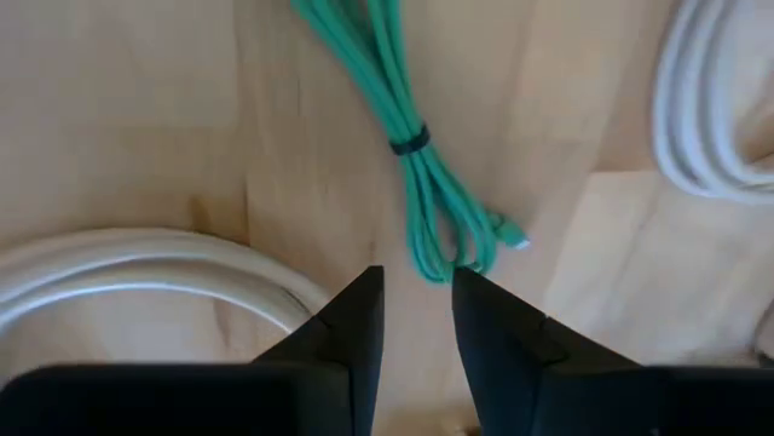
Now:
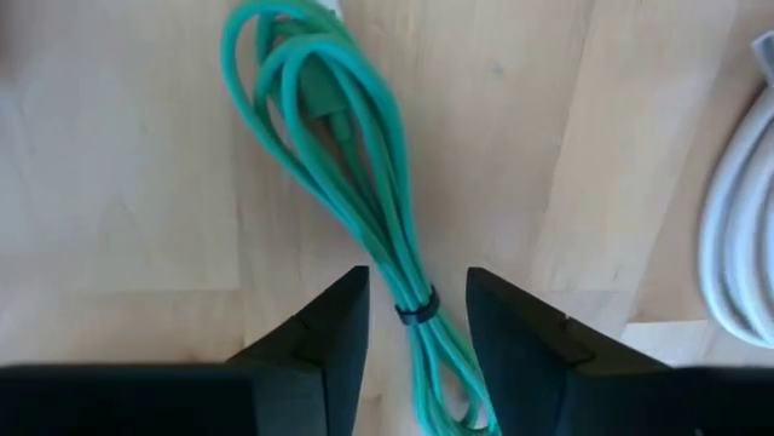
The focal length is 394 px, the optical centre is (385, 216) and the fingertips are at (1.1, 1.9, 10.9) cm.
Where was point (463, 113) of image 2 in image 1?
out of view
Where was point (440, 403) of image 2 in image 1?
[435, 239]
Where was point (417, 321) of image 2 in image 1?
[411, 149]
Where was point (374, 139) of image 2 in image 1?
out of view
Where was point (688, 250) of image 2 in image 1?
[643, 109]
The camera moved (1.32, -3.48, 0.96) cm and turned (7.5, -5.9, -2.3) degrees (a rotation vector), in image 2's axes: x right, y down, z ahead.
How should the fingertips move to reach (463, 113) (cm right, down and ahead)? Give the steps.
Match in image 1: out of view, so can't triangulate
Depth ≈ 11.1 cm
Right of the camera = (x - centre x) × depth / focal length = (463 - 385) × 11.1 / 394 = 2.2 cm
Down from the camera = (y - centre y) × depth / focal length = (113 - 216) × 11.1 / 394 = -2.9 cm
Offset = (right, down, depth) - fingertips = (2.2, -2.9, 11.1) - (1.1, 1.9, 10.9) = (1.1, -4.8, 0.2) cm
Between the fingers? no
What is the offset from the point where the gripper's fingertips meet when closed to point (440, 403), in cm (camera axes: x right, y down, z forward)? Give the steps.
Match in image 1: (435, 239)
Lens distortion: small
Without the rotation = (435, 239) rotated by (-7.5, 5.9, 2.3) degrees = (476, 295)
Disparity in y = 295 - 403 = -108 px
Pixels from centre = 295 - 216 = 79 px
Depth = (focal length × move down - pixels from centre × move ahead) / disparity = (394 × (-3.48) - 79 × 0.96) / (-108) = (-1371.12 - 75.84) / (-108) = -1446.96 / (-108) = 13.4 cm
Right of the camera = (x - centre x) × depth / focal length = (440 - 385) × 13.4 / 394 = 1.9 cm
Down from the camera = (y - centre y) × depth / focal length = (403 - 216) × 13.4 / 394 = 6.4 cm
Offset = (right, down, depth) - fingertips = (1.9, 6.4, 13.4) - (1.1, 1.9, 10.9) = (0.8, 4.5, 2.5) cm
Between the fingers? no
